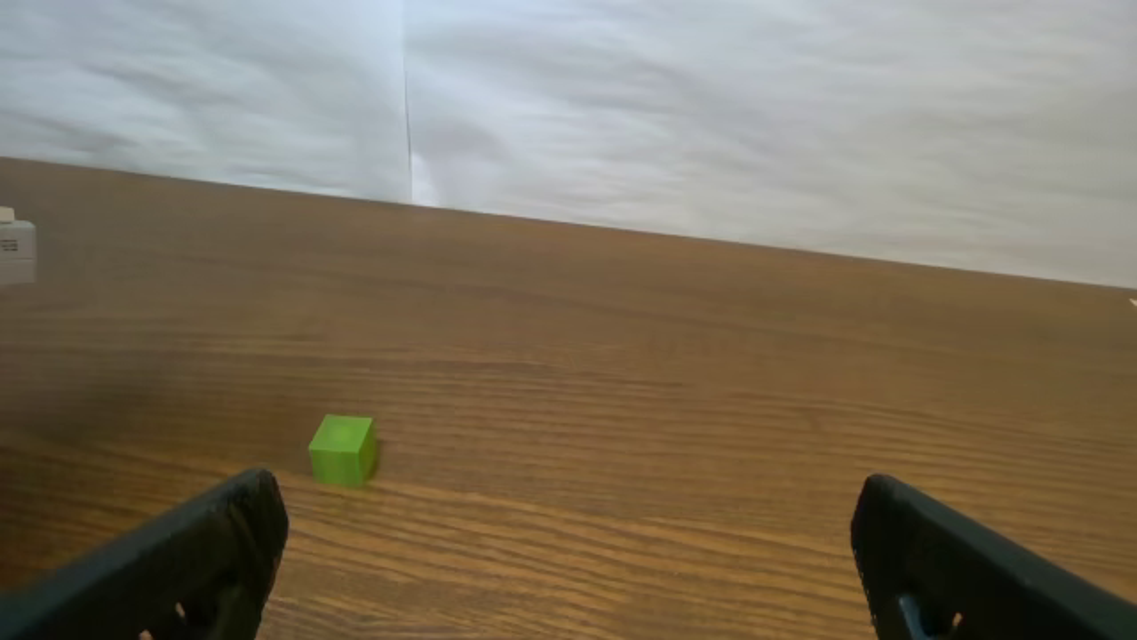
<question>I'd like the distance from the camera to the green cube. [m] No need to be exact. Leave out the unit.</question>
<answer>0.31</answer>
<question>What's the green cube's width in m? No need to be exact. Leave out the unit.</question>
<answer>0.03</answer>
